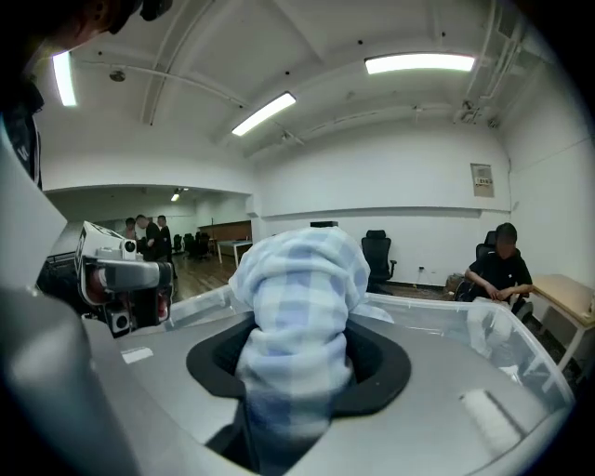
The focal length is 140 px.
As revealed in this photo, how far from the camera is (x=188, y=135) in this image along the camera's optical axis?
208.7 centimetres

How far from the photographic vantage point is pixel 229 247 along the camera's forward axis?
5099mm

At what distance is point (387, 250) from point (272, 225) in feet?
9.19

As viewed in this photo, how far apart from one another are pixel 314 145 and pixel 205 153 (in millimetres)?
2423

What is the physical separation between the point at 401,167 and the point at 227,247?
5781mm

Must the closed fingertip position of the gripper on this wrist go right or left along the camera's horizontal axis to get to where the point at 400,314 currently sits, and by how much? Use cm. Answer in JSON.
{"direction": "right", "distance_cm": 21.4}

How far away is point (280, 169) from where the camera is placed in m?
3.27

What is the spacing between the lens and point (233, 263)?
4.16m

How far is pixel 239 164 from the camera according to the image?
3.24 meters

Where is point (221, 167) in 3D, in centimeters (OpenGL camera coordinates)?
(-179.0, 174.4, -287.3)

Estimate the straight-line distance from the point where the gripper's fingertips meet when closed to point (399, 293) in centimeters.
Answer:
265.8

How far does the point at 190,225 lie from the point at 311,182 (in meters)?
6.15

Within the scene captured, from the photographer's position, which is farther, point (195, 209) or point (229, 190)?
point (195, 209)

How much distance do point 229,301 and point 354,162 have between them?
285.5 cm

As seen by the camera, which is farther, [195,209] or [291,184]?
[195,209]

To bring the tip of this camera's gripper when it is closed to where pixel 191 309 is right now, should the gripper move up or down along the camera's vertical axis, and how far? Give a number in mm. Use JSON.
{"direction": "down", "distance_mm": 94}

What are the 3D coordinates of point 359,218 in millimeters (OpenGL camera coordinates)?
(1181, 441, -2518)

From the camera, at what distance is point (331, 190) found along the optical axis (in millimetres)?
2669

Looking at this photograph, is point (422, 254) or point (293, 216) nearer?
point (422, 254)

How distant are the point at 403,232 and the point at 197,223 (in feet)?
25.27

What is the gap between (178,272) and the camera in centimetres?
332.0

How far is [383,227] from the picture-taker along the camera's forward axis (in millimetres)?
2288

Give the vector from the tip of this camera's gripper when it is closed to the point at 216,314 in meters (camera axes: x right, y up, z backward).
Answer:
(-0.189, -0.125, -0.182)

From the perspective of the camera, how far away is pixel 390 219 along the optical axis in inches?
86.73

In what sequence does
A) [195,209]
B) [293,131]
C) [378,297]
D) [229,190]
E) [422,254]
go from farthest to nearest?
[195,209], [229,190], [293,131], [422,254], [378,297]

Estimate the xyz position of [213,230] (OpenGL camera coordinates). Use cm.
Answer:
(-375.9, 49.8, -573.8)

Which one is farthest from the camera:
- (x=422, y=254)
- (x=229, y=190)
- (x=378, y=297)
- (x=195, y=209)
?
(x=195, y=209)
